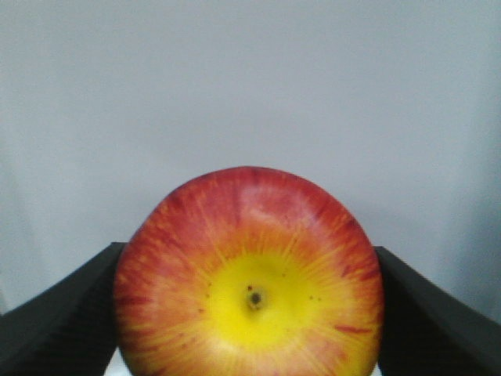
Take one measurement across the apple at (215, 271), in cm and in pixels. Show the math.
True size ≈ 6.5 cm
Opposite edges: (117, 271), (379, 271)
Size in the image = 379 - 117 = 262 px
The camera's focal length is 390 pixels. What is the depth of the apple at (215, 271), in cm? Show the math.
Distance = focal length * true size / size in the image = 390 * 6.5 / 262 = 9.7 cm
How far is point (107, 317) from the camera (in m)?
0.090
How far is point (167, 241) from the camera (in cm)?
9.2
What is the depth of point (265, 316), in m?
0.089
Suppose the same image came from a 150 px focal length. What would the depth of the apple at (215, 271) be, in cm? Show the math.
Distance = focal length * true size / size in the image = 150 * 6.5 / 262 = 3.7 cm
